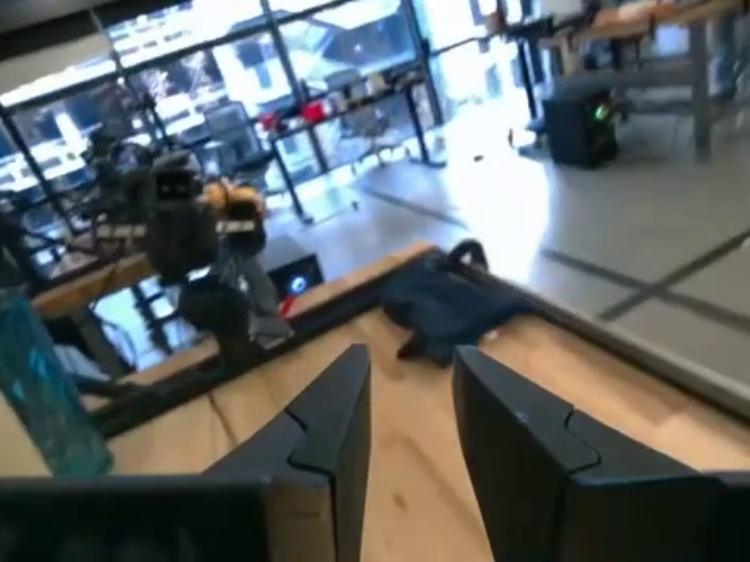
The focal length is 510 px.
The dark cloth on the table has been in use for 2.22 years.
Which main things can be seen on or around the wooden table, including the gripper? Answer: Black gripper fingers, dark cloth, teal bottle, robotic equipment
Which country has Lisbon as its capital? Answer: Portugal
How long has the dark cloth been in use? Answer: 2.22 years
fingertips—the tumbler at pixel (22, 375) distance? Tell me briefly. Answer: Measured from the fingertips, the tumbler at pixel (22, 375) is 36.3 centimeters away.
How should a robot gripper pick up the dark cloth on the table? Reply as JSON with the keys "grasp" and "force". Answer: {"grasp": "pinch a raised fold from above", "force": "gentle but firm"}
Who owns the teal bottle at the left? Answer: Can't tell from the photo
